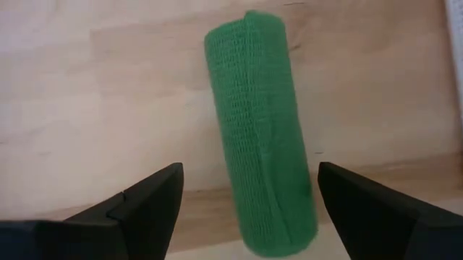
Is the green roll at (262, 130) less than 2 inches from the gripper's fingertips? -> Yes.
